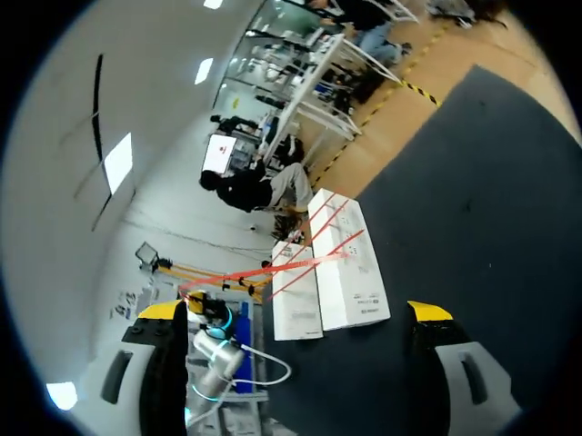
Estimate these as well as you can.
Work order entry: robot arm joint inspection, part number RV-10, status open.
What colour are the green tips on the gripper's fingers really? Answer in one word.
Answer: Yellow
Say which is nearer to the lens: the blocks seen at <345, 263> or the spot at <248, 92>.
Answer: blocks seen at <345, 263>
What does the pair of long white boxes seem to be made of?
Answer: They seem to be made of cardboard.
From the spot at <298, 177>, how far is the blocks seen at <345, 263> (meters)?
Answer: 1.82
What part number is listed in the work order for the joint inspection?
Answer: The part number listed is RV-10.
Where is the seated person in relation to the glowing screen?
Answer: The seated person is next to the glowing screen.
